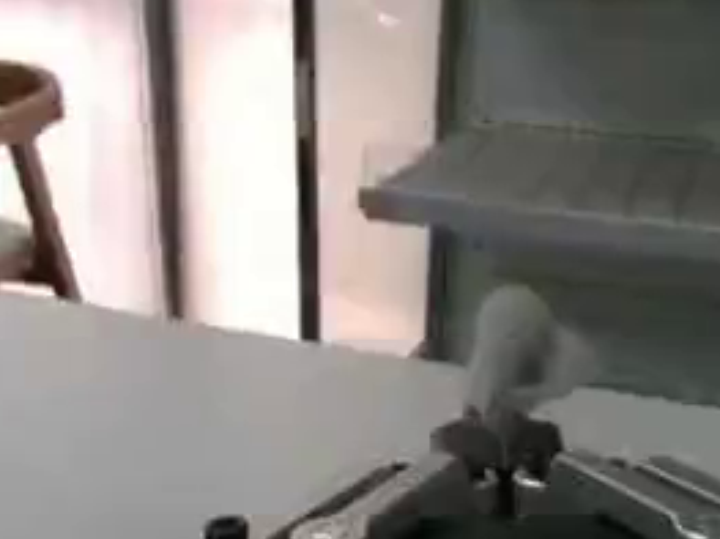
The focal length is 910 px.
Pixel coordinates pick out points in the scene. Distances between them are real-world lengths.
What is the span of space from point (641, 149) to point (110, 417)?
0.94 m

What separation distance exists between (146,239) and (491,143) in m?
1.02

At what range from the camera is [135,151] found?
1.99 metres

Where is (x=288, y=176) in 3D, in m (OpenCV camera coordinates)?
(-0.133, -0.183, 1.806)

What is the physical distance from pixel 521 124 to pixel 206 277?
883 millimetres

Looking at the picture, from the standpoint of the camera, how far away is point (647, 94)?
4.094ft

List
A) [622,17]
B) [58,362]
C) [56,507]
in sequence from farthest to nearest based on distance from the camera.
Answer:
[622,17] → [58,362] → [56,507]

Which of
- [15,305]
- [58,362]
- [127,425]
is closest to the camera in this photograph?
[127,425]

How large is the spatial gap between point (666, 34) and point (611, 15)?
0.08 meters

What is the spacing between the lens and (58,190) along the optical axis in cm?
211.1

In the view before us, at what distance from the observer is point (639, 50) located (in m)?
1.23

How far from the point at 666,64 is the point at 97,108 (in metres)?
1.25

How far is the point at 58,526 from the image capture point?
1.164 feet

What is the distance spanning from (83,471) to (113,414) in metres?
0.05

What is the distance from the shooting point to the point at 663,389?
1342mm

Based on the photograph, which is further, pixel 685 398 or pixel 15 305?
pixel 685 398

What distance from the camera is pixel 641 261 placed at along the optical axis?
51.27 inches

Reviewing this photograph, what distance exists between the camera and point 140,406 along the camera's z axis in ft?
1.46

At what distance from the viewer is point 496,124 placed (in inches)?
53.06

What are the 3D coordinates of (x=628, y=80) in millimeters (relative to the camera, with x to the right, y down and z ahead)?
(384, -269, 1253)

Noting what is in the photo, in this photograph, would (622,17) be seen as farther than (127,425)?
Yes

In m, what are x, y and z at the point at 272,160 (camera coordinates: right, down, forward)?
(-0.165, -0.215, 1.812)

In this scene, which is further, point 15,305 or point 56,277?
point 56,277
